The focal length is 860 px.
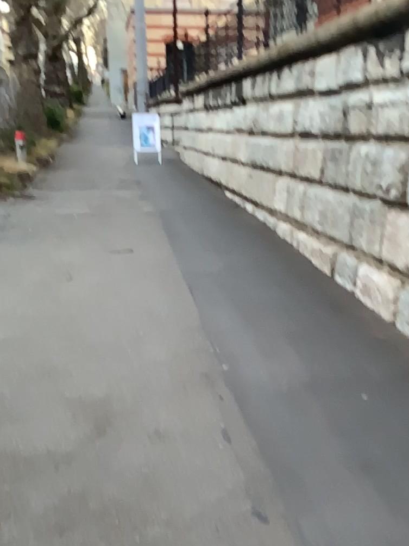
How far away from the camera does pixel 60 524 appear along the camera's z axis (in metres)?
3.34

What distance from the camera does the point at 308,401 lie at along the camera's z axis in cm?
461

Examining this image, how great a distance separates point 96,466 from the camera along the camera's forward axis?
3.88 m

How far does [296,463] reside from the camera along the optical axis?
3.84 metres

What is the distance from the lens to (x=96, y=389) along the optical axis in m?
4.91

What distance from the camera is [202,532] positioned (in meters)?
3.23

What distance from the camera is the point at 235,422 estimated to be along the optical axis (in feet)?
14.3

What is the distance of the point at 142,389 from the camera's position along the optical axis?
192 inches
